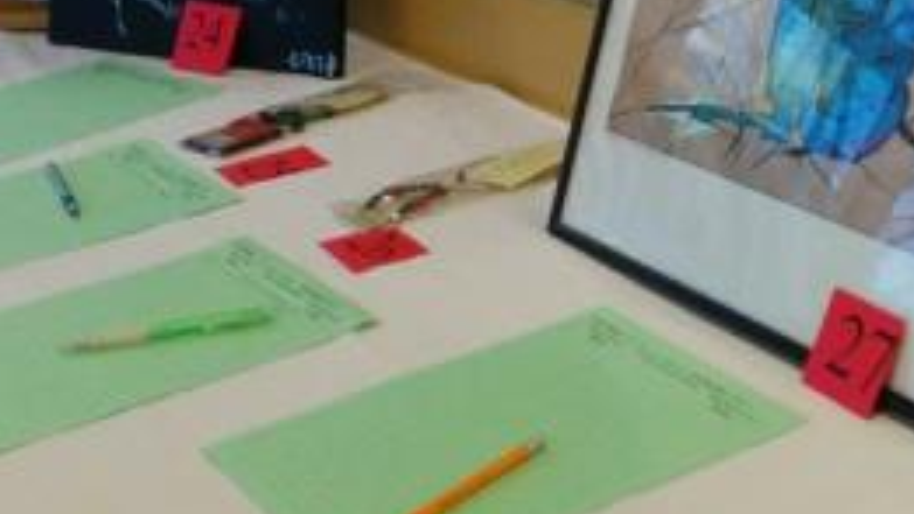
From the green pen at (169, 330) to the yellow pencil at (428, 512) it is 0.28 metres.
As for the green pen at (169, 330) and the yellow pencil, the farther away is the green pen.
